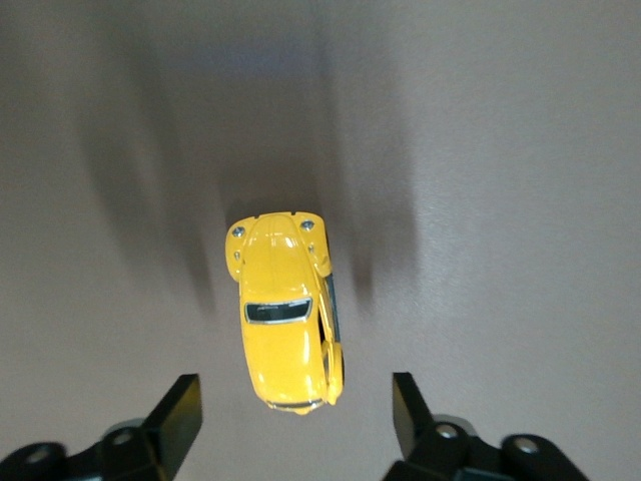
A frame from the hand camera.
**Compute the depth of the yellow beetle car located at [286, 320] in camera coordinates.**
15.5 cm

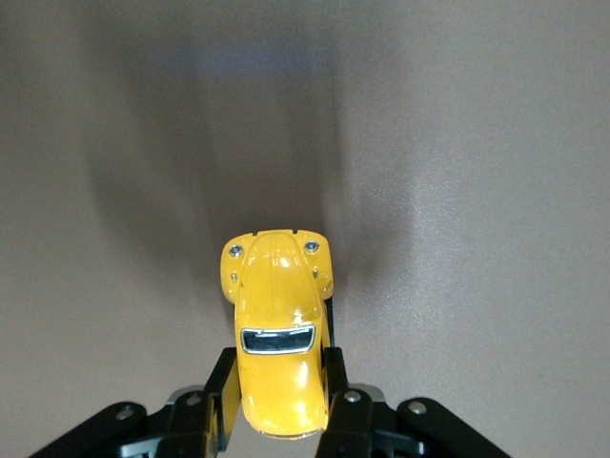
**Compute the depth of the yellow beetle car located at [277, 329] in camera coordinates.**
13.5 cm

